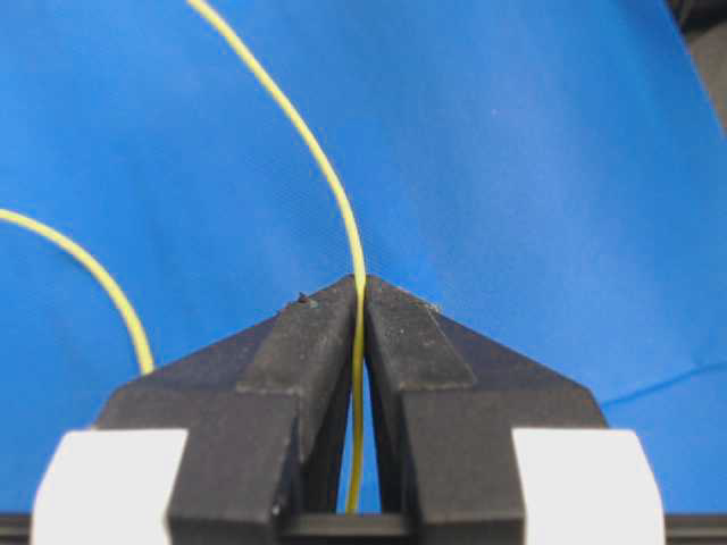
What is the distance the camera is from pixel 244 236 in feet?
0.773

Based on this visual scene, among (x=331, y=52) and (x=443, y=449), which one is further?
(x=331, y=52)

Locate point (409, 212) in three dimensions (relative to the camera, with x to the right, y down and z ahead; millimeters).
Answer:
(20, -18, 241)

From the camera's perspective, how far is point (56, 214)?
228mm

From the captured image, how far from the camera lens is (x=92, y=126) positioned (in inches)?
9.16

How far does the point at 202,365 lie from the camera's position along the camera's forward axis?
0.089 m

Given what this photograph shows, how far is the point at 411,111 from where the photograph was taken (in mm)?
249

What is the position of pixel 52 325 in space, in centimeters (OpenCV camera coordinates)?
(-9.2, 1.8, 22.4)

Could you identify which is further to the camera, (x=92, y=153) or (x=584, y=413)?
(x=92, y=153)

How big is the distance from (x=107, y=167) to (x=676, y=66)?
0.199m

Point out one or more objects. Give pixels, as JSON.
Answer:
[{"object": "solder", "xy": [307, 149]}]

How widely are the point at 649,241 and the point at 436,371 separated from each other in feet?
0.615

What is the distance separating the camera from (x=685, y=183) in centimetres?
25.4

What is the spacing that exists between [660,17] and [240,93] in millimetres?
151

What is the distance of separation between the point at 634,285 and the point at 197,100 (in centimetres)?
15.9

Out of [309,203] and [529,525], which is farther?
[309,203]

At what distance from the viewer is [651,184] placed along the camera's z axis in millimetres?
254

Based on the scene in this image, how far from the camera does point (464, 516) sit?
63 mm
